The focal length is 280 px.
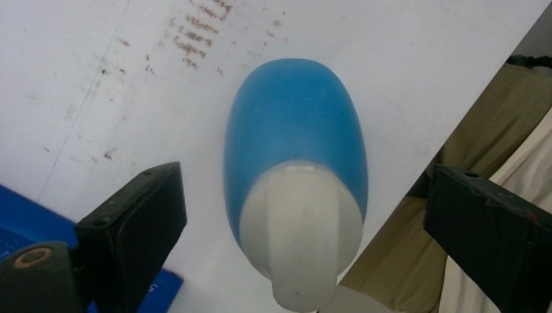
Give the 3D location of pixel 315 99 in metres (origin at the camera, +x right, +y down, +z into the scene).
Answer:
(0.013, -0.019, 0.096)

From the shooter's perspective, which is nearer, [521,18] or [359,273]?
[521,18]

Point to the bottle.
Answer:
(296, 134)

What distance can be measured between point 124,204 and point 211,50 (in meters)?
0.203

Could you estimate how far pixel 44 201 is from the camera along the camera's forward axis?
0.273 m

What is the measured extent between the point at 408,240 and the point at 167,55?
0.372 metres

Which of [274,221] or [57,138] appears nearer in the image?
[274,221]

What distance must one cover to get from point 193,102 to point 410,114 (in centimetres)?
19.6

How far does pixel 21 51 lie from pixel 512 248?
0.351 meters

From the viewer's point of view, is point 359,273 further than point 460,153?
Yes

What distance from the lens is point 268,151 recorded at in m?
0.086

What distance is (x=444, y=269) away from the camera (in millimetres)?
367

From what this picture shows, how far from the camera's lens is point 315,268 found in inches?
2.52

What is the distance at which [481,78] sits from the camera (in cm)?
24.7

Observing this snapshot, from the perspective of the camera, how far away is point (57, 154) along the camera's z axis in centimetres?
26.4

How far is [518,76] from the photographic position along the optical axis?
0.343 meters

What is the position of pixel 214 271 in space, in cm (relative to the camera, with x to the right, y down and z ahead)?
(-6.3, 11.6, 28.6)

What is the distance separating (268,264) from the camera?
0.226 ft
